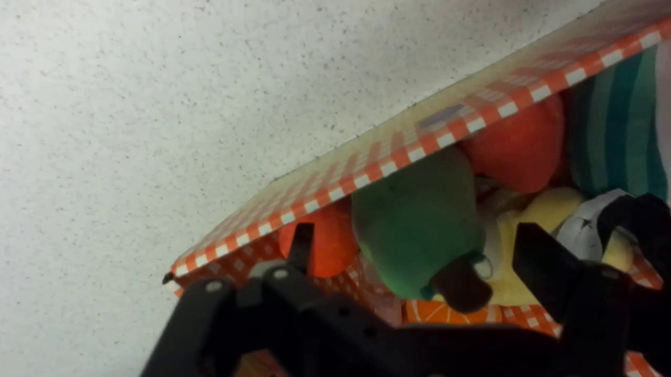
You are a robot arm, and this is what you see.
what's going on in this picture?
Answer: a dark gripper is reaching into a checkered container holding a round green item, some red-orange ones and other soft-looking things, next to a speckled pale surface.
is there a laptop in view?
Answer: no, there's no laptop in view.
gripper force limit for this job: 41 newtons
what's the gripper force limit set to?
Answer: 41 newtons
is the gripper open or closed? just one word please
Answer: open
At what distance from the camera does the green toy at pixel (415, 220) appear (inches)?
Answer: 6.0
